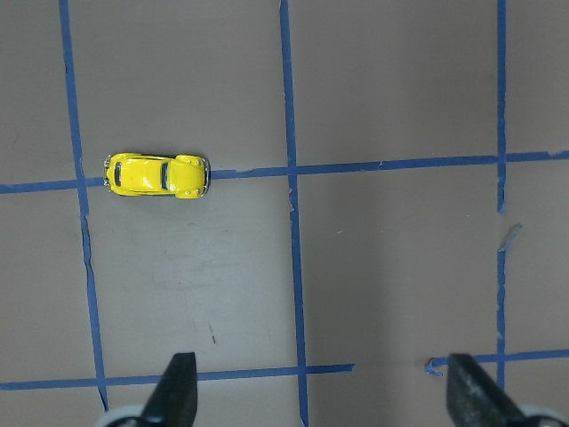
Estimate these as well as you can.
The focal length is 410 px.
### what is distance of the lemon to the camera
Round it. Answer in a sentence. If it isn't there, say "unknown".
unknown

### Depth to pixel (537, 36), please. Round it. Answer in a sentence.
The distance between the lens and pixel (537, 36) is 46 centimetres.

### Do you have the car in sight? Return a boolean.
True

